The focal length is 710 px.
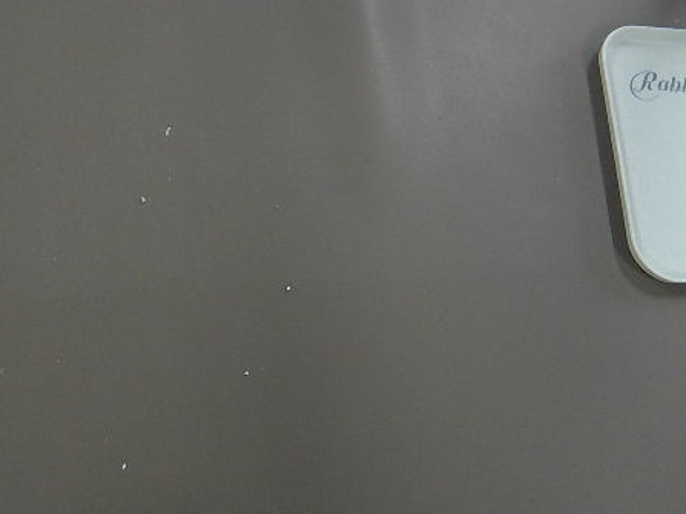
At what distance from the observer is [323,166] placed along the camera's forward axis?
52.5cm

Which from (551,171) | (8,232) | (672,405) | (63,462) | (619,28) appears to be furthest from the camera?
(619,28)

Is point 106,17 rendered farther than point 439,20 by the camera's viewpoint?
No

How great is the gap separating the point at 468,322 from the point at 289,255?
0.448 feet

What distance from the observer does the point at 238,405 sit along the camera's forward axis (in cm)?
46.7

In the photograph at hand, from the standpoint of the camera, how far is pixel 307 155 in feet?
1.72

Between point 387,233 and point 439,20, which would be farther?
point 439,20

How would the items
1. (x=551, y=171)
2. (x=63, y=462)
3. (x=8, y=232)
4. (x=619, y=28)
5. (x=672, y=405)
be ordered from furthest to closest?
(x=619, y=28)
(x=551, y=171)
(x=672, y=405)
(x=8, y=232)
(x=63, y=462)

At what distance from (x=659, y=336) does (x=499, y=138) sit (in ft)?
0.62

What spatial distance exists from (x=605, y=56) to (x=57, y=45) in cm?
42.9

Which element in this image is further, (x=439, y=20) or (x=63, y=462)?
(x=439, y=20)

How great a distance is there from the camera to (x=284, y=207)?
510mm

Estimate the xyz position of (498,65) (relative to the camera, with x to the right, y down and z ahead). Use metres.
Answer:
(0.125, -0.155, 0.575)

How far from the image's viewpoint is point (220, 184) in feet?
1.66

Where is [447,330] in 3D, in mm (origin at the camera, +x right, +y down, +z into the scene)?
(74, 52, 506)

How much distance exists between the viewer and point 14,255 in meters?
0.47

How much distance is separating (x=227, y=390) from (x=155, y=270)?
0.310 feet

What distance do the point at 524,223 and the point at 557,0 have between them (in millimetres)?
207

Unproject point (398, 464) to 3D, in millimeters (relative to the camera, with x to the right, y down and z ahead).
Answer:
(37, 137, 474)

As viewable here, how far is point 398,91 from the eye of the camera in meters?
0.55

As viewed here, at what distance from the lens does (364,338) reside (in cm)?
49.4

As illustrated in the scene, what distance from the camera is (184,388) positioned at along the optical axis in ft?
1.52

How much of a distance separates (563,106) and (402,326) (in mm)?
230
